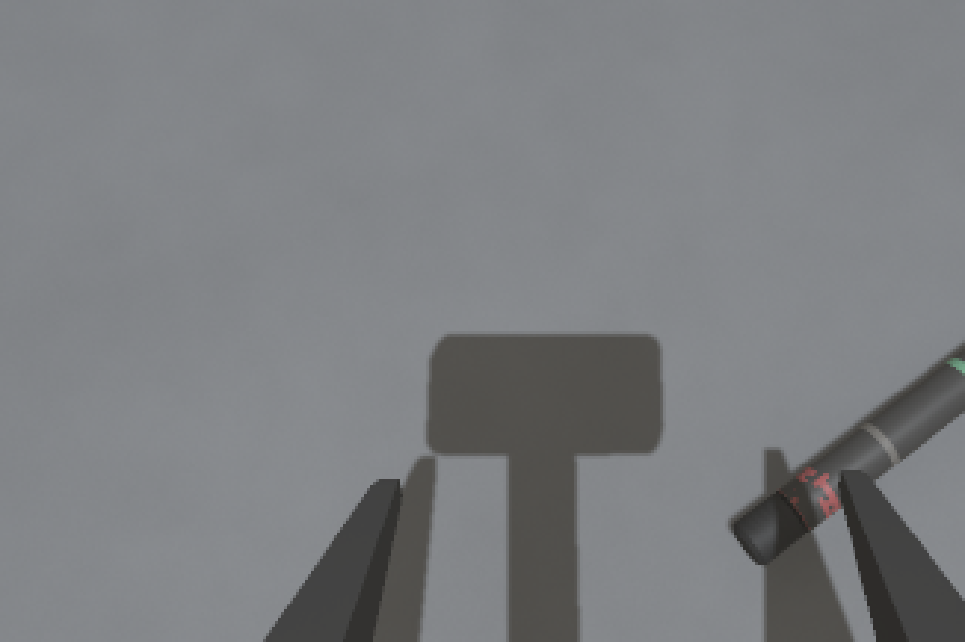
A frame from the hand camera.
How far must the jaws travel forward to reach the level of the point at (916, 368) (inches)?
The point at (916, 368) is 2.4 inches ahead.
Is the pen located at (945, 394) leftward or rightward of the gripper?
My answer: right.
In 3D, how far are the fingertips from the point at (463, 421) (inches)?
Around 2.6 inches, I'd say.
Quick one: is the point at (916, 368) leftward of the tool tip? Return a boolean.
False
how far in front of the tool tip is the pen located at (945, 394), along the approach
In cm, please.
Roughly 4.7 centimetres.
